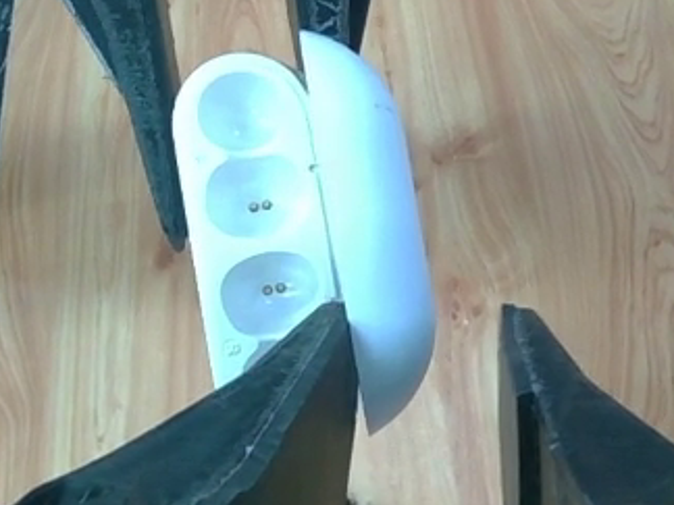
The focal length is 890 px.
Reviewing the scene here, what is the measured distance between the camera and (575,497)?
67 millimetres

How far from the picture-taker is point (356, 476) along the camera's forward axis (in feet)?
1.374

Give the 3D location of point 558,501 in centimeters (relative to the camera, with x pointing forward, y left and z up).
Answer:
(7.0, -1.8, -2.0)

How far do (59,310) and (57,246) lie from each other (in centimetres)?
4.1

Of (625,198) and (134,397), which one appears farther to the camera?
(134,397)

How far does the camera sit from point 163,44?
0.520ft

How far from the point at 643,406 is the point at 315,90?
294 millimetres

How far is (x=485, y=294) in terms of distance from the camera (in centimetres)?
43.2

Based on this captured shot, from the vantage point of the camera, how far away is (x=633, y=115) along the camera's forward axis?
0.443m

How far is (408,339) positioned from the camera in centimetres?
13.9

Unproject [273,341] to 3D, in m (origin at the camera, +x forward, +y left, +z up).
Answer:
(0.135, 0.009, -0.013)

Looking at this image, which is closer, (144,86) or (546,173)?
(144,86)

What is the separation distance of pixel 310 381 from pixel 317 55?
0.060 m

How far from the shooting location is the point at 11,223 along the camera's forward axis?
0.551m

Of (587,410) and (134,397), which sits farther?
(134,397)

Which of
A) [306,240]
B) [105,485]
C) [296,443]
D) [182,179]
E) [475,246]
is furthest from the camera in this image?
[475,246]

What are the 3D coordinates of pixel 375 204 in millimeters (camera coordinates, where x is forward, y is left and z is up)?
(137, -6, 7)

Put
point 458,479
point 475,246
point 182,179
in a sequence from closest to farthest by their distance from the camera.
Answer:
point 182,179, point 458,479, point 475,246

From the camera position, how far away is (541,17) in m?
0.485

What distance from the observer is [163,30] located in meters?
0.159

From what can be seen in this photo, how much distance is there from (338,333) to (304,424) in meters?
0.026

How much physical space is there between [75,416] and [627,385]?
279 mm

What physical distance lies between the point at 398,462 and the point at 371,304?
11.56 inches
